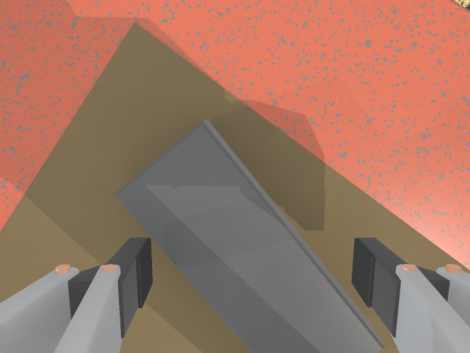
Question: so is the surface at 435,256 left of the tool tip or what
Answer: No

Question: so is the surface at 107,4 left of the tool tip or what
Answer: Yes

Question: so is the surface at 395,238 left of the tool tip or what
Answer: No

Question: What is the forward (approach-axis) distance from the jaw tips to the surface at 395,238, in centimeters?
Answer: 2.9

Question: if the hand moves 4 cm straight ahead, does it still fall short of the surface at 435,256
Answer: No

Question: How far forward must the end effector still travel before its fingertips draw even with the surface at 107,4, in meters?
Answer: 0.036

